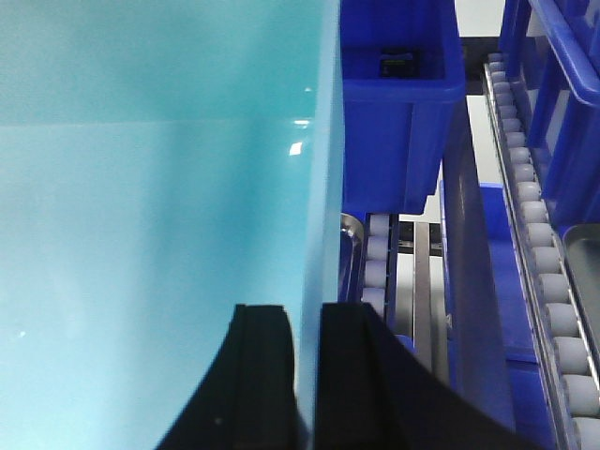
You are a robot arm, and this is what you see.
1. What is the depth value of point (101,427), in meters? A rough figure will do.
The depth is 0.21 meters.
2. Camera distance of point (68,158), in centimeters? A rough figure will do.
About 23 centimeters from the camera.
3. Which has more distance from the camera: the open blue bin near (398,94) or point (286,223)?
The open blue bin near (398,94) is deeper.
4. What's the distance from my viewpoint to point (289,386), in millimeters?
The camera is 86 millimeters from point (289,386).
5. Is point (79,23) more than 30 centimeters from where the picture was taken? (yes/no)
no
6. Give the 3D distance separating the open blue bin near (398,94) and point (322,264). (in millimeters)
I get 308 millimeters.
